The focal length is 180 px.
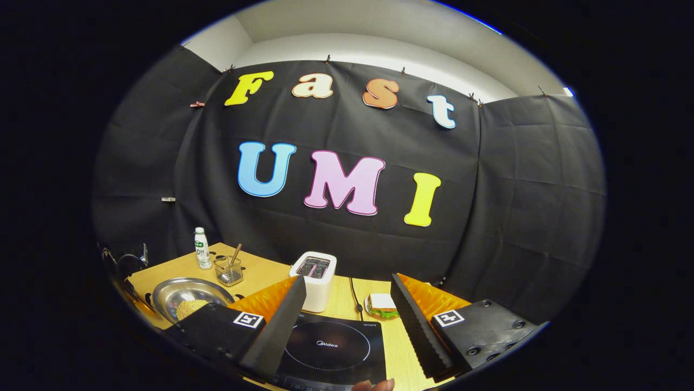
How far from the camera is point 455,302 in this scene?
7.5cm

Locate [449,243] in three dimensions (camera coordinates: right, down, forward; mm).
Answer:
(615, 303, 904)

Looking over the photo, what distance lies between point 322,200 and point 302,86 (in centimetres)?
83.1

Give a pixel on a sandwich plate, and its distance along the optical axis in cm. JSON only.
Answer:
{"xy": [382, 305], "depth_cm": 45.9}

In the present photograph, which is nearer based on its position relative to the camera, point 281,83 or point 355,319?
point 355,319

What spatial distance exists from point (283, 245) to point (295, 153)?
21.85 inches

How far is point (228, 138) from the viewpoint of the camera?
79.8 cm

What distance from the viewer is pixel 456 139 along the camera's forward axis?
920mm

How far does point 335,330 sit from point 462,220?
97.6cm

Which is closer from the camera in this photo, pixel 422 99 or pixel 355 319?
pixel 355 319

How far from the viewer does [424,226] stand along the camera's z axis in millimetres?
896

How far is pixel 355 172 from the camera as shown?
0.879m

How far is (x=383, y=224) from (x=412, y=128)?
2.127ft

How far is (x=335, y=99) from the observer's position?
0.889 m

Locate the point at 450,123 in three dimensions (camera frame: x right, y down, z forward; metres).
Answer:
(0.696, -0.583, 0.927)

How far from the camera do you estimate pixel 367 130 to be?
0.892 metres

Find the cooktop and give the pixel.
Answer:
[328, 347]

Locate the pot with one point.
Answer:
(184, 290)

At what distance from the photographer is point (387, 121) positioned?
2.961 ft
